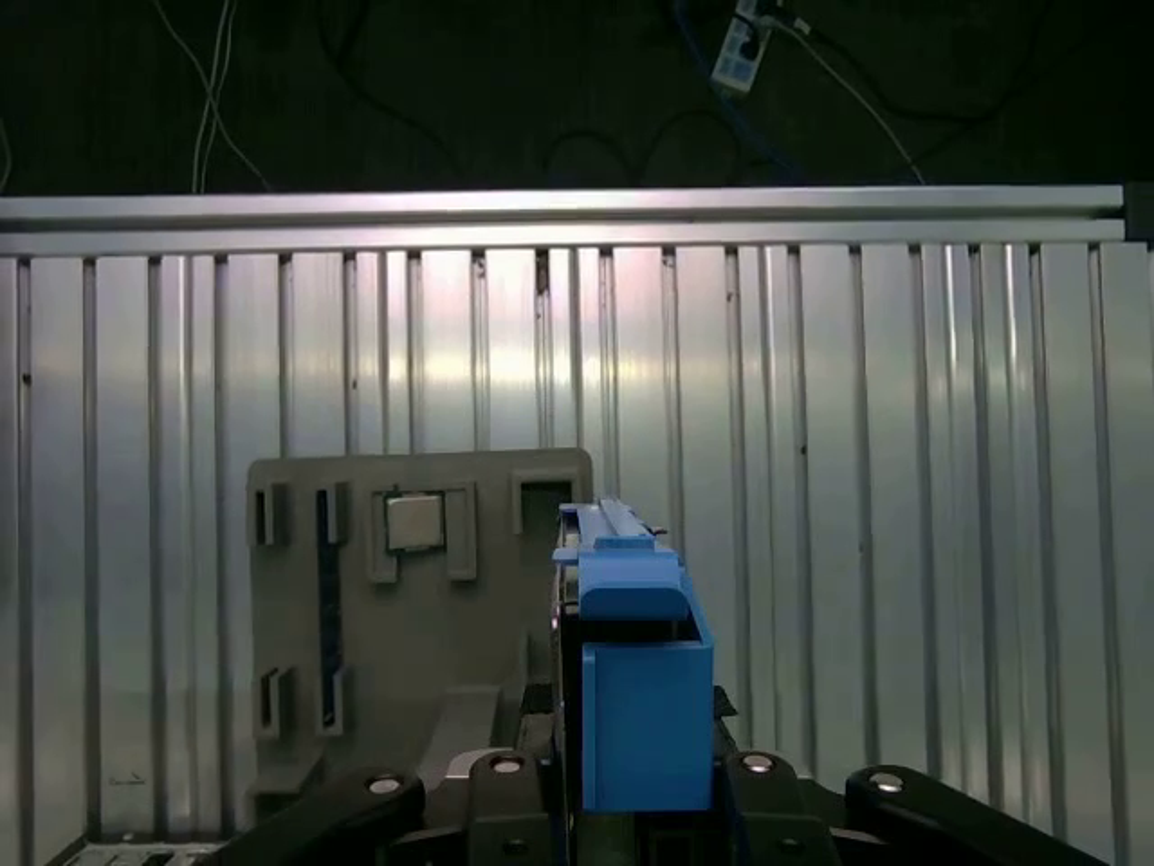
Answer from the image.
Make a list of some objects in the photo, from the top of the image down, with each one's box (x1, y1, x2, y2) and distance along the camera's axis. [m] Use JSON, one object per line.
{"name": "white power strip", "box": [712, 0, 772, 96], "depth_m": 1.309}
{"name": "gray plastic board", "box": [247, 449, 591, 803], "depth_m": 0.431}
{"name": "silver metal block", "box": [386, 496, 444, 552], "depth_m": 0.425}

